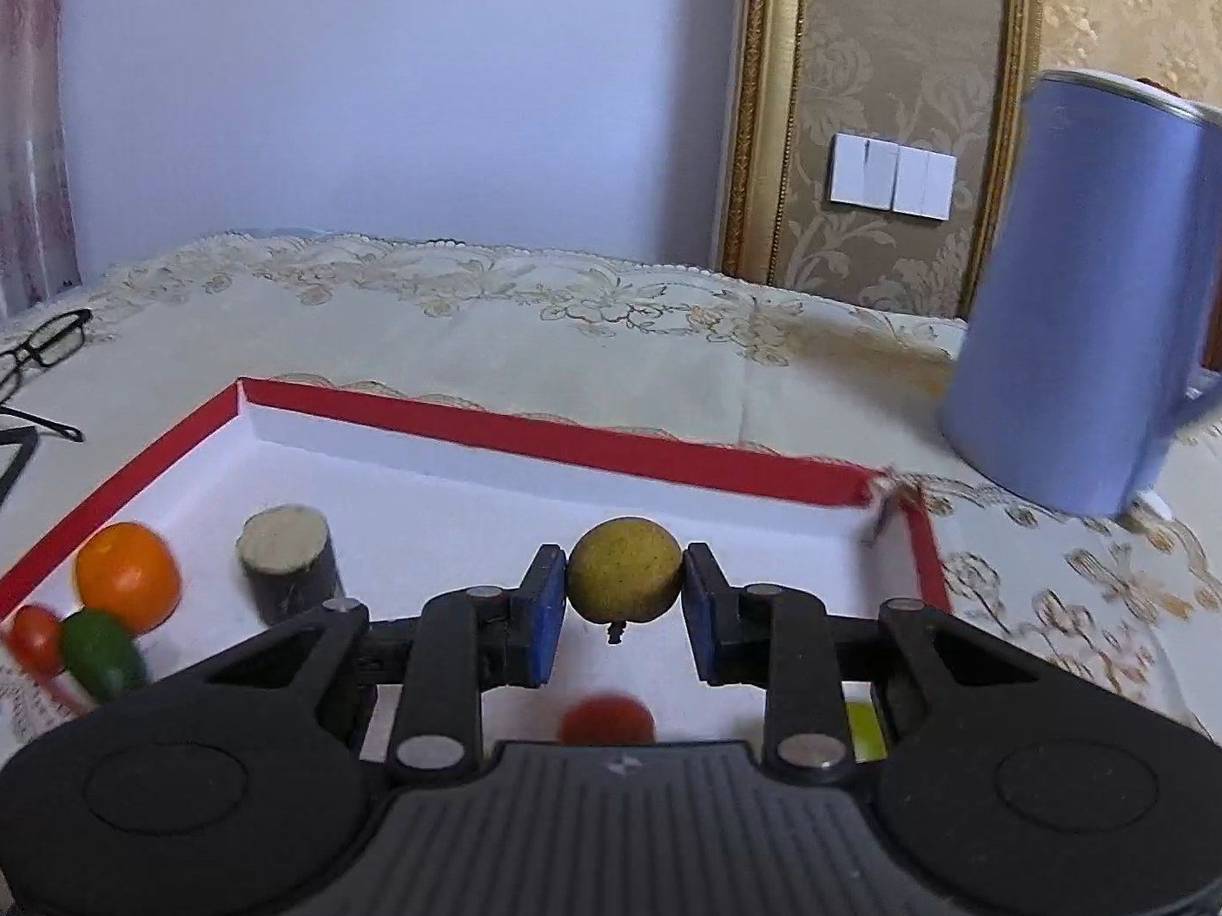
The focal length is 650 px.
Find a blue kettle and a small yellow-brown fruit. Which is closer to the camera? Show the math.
Blue kettle: at (1066, 401), depth ≈ 27.3 cm
Small yellow-brown fruit: at (622, 570), depth ≈ 12.8 cm
Comparison: 12.8 < 27.3
Closer to the camera: small yellow-brown fruit
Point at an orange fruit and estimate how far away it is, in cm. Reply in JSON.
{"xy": [125, 565], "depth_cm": 16.9}
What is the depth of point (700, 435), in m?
0.335
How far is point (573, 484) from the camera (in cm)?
26.8
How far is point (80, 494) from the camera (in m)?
0.241
